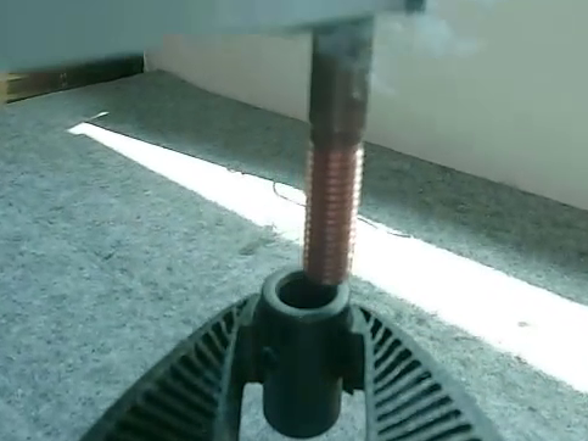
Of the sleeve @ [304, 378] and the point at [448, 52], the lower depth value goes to the sleeve @ [304, 378].
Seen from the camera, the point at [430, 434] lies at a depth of 8.3 cm.
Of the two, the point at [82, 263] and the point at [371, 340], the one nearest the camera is the point at [371, 340].
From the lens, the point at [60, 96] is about 67.5 cm away.
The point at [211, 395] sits 9.3 cm from the camera.
